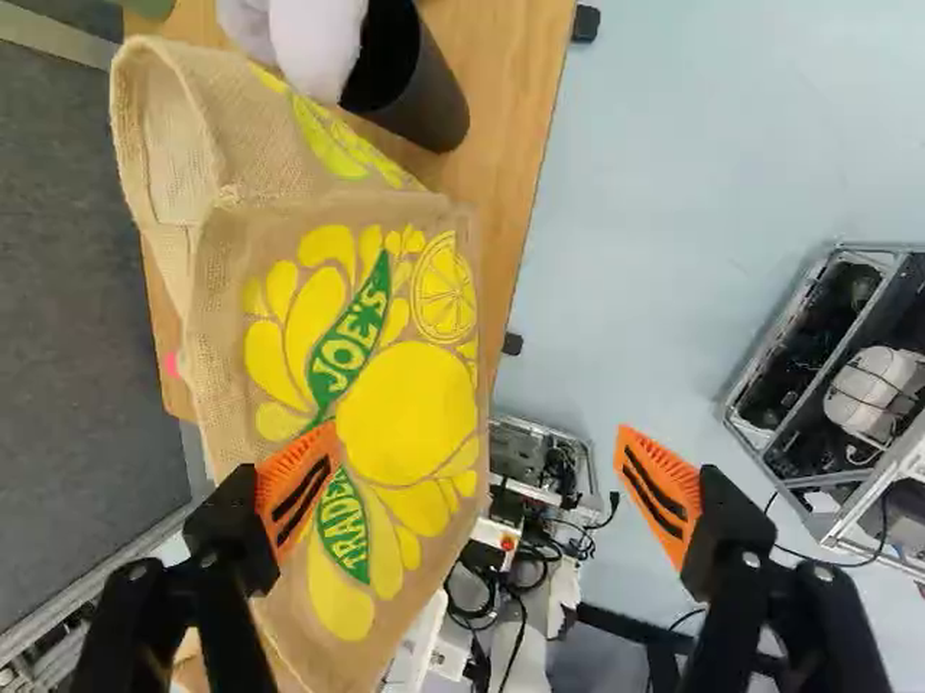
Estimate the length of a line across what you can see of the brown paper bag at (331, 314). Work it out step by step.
Physical size ≈ 43.2 cm
Endpoints: (255, 67), (422, 605)
Size in the image = √((422 - 255)² + (605 - 67)²) = 563 px
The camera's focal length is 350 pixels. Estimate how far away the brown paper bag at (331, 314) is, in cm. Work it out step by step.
Depth = focal length × physical size / size in the image = 350 × 43.2 / 563 = 26.9 cm
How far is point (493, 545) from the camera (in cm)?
75.5
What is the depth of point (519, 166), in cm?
39.3
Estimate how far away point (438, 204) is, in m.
0.321
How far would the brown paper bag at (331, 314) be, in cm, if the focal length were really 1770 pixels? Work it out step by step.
Depth = focal length × physical size / size in the image = 1770 × 43.2 / 563 = 135.8 cm
